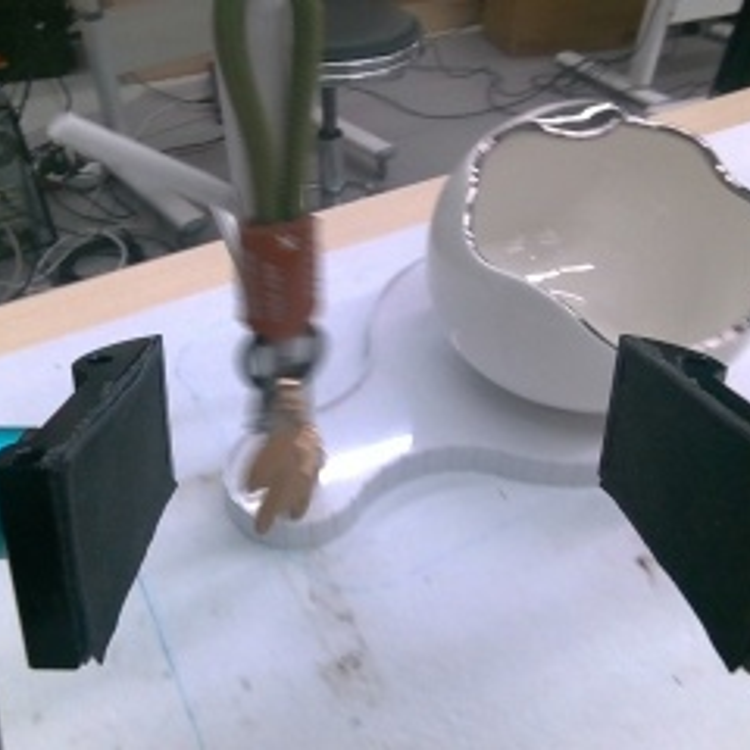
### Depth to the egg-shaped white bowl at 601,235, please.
Close to 32.0 cm.

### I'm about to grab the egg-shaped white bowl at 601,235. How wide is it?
Looks like 12.3 cm.

